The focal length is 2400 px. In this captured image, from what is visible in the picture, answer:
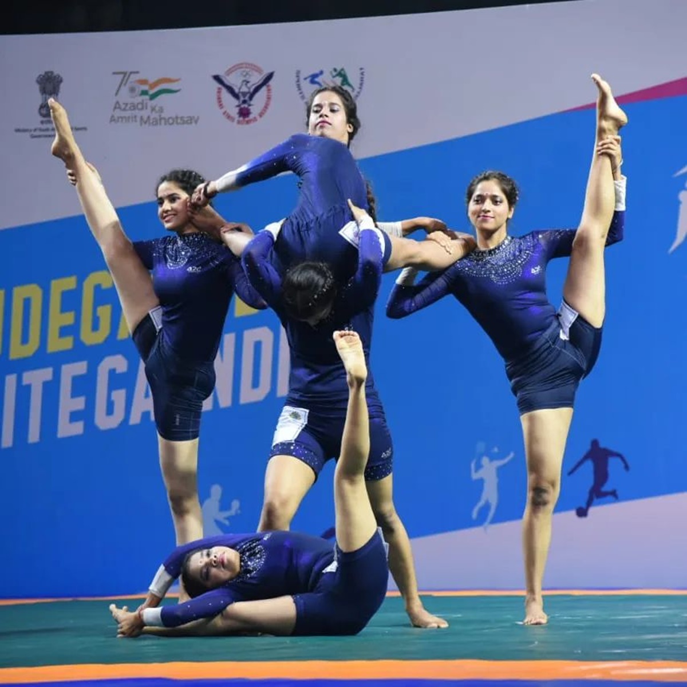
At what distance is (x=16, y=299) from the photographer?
11906 millimetres

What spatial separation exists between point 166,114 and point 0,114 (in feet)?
2.72

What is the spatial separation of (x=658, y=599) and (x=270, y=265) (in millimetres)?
3070

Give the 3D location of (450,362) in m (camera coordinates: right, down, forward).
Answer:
(0.51, 0.09, 11.37)

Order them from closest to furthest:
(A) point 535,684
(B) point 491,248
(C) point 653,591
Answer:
(A) point 535,684 < (B) point 491,248 < (C) point 653,591

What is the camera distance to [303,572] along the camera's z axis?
7.03 m

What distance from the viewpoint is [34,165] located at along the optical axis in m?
11.9

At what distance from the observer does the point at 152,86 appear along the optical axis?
11789 mm

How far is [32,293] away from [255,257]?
4.85m

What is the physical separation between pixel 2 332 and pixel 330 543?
4912 mm

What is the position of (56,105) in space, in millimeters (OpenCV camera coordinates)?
(-1017, -845, 8516)

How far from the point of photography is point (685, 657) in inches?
230

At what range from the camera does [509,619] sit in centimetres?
823

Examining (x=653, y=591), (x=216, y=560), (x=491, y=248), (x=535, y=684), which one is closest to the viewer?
(x=535, y=684)

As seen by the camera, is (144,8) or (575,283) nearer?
(575,283)

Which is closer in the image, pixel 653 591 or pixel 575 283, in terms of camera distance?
pixel 575 283

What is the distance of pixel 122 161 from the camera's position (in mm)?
11867

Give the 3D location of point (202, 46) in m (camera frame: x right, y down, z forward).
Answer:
(-0.69, -1.45, 11.77)

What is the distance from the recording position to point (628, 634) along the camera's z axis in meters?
7.03

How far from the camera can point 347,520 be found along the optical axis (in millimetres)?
6590

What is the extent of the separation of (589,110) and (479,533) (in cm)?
205

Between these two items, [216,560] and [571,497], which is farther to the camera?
[571,497]

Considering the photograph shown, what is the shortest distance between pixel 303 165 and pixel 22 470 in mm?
4416
